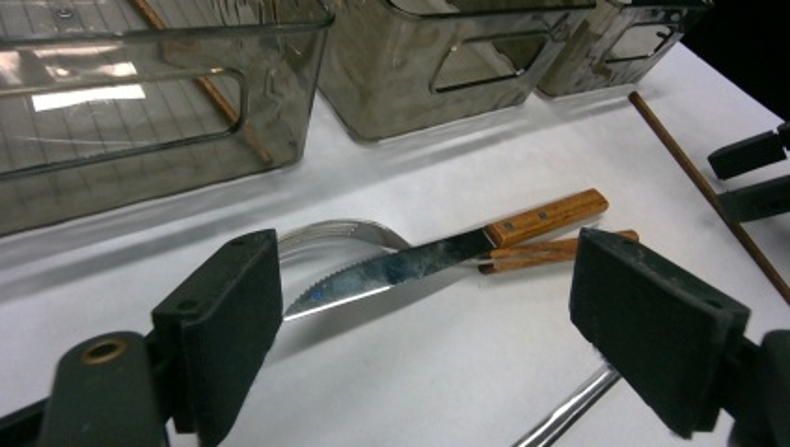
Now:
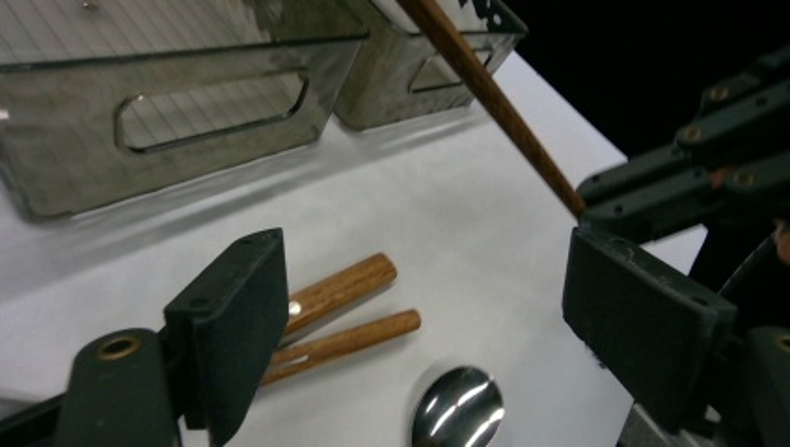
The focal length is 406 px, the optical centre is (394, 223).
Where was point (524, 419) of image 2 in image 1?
hidden
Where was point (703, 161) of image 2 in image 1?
out of view
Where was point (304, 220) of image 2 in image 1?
[525, 161]
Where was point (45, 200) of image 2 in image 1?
[376, 123]
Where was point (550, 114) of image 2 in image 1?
[717, 93]
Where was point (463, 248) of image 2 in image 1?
[653, 198]
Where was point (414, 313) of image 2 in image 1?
[633, 233]
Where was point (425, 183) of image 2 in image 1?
[612, 143]
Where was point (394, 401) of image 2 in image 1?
hidden
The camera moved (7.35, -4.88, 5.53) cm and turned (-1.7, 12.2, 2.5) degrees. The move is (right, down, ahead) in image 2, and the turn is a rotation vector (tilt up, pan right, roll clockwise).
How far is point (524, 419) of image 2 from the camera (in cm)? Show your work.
Same point in image 1: hidden, so can't triangulate
Depth ≈ 20.5 cm
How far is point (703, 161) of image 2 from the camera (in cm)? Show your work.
Same point in image 1: out of view, so can't triangulate
Depth ≈ 14.6 cm
